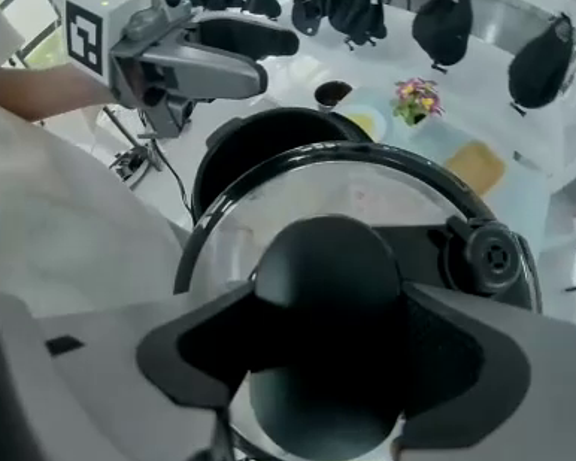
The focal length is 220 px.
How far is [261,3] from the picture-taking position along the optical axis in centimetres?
59.5

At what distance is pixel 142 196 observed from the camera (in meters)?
1.39

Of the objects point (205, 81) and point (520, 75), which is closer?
point (205, 81)

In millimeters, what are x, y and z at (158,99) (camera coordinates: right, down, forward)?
(-124, -111, 174)

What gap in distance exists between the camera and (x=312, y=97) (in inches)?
45.93

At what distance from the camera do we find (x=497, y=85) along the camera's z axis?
1.522ft

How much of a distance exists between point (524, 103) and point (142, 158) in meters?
1.92

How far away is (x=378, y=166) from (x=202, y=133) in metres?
1.60

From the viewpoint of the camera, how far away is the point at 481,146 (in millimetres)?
376

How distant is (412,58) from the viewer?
56.6cm

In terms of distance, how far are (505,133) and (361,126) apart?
1.516 feet

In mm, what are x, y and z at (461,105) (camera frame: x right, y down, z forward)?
(526, -365, 479)

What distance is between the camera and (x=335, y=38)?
2.151 feet

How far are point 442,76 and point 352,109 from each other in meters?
0.39

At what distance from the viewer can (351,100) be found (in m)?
0.53

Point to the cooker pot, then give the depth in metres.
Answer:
(249, 140), 0.325 metres

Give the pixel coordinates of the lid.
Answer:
(349, 191)

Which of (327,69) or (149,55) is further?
(327,69)

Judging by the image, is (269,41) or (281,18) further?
(281,18)
